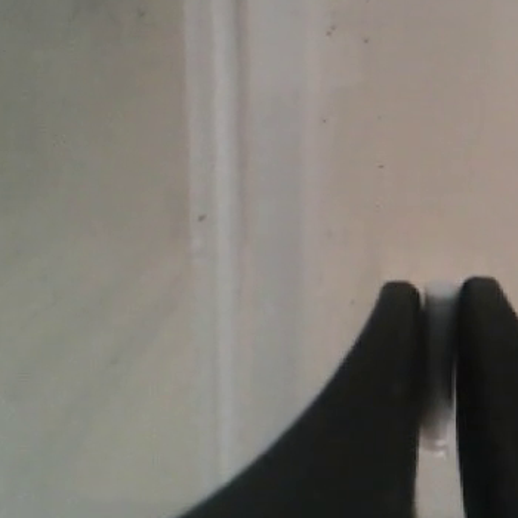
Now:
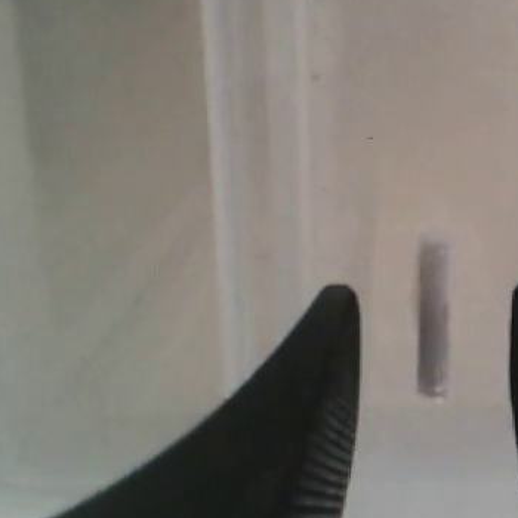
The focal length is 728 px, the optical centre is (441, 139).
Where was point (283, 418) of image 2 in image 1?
on the gripper
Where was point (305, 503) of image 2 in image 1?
on the gripper
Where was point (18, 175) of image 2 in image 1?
out of view
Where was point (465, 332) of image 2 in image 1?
hidden
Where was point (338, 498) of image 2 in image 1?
on the gripper
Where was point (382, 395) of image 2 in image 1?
hidden
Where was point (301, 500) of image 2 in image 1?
on the gripper
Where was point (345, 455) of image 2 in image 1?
on the gripper
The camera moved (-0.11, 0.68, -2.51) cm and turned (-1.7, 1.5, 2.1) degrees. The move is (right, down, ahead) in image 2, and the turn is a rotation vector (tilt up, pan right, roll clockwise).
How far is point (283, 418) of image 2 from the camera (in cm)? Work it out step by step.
Match in image 1: it moves with the camera, so can't triangulate
Depth by eye ≈ 7.8 cm
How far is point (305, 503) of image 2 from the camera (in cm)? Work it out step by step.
Match in image 1: it moves with the camera, so can't triangulate
Depth by eye ≈ 7.5 cm
